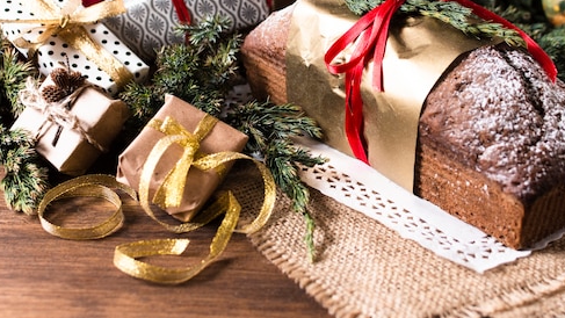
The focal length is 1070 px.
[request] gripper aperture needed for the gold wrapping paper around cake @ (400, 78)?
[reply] About 9.1 cm.
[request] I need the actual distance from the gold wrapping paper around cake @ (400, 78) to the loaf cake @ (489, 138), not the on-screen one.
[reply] About 6.2 cm.
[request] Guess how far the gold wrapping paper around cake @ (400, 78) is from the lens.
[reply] About 60.3 cm.
